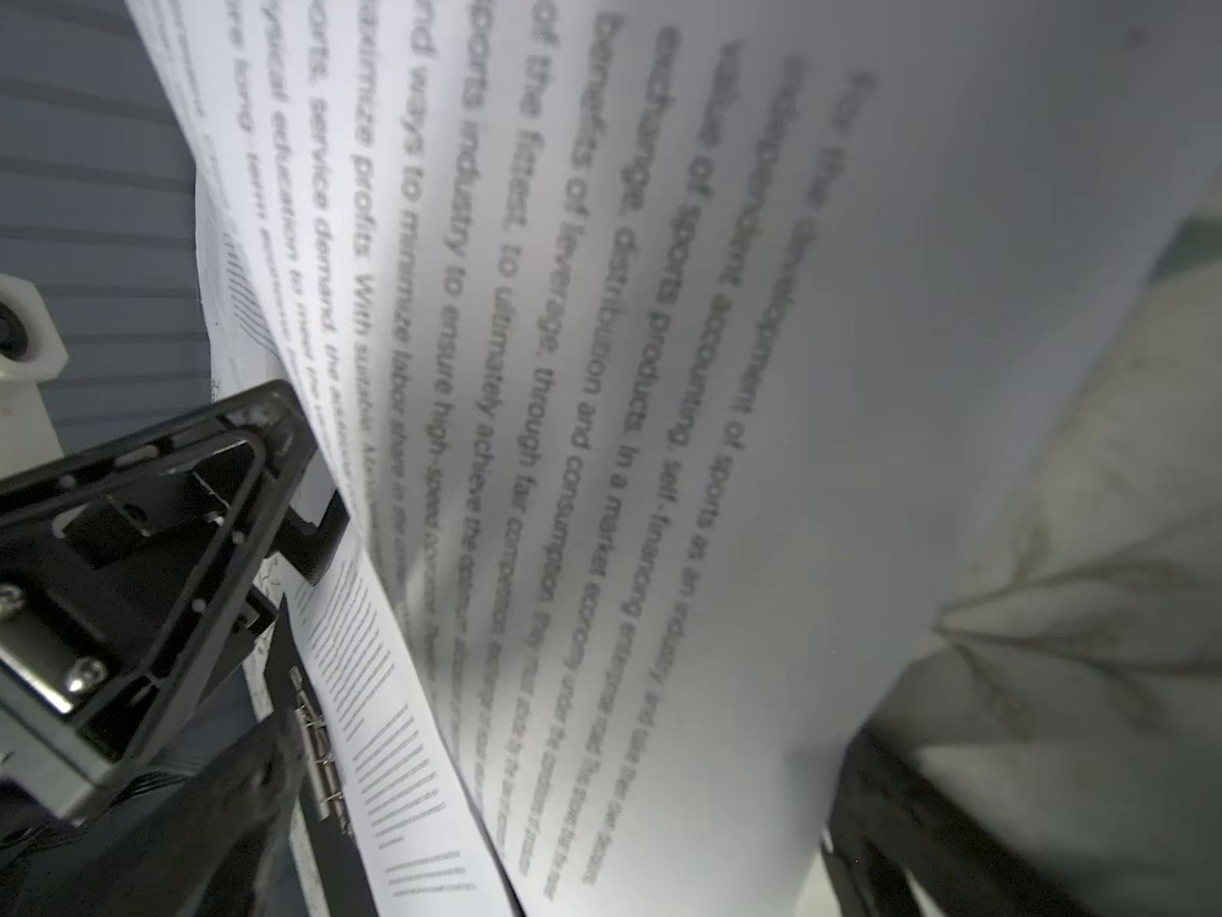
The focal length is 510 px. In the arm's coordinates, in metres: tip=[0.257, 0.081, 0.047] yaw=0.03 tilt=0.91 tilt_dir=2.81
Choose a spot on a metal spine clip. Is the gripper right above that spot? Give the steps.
Metal spine clip: at (324, 781)
Going straight down, the gripper lands at: (680, 660)
Offset right in the picture: about -0.317 m
Offset up in the picture: about -0.245 m
Picture right, in the arm's axes = (cos(yaw), sin(yaw)) = (cos(0.03), sin(0.03)) = (1.000, 0.030)
Picture up, in the arm's axes = (-sin(yaw), cos(yaw)) = (-0.030, 1.000)
Move = offset right * picture right + offset up * picture up = -0.317 * (1.000, 0.030) + (-0.245) * (-0.030, 1.000) = (-0.310, -0.255) m
Target = tip + move = (0.257, 0.081) + (-0.310, -0.255) = (-0.053, -0.174) m
Distance to move = sqrt((-0.310)^2 + (-0.255)^2) = 0.401 m
Lined up (within 0.02 m)? 0.401 >= 0.02, so no
